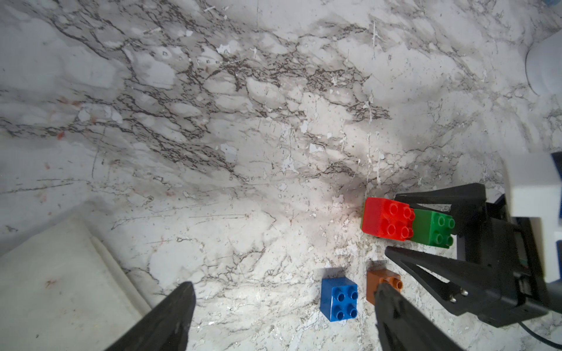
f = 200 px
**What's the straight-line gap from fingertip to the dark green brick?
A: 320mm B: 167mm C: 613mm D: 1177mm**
B

